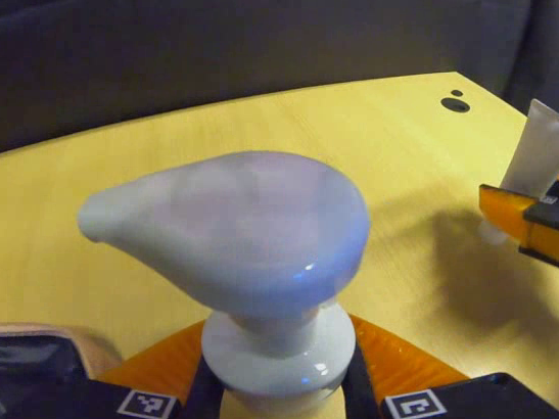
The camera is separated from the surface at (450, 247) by 32.2 cm.
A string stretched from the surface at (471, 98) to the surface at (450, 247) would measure 42.5 cm.
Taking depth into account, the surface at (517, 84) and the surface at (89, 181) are 102.6 cm apart.
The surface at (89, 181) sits 40.4 cm from the camera.
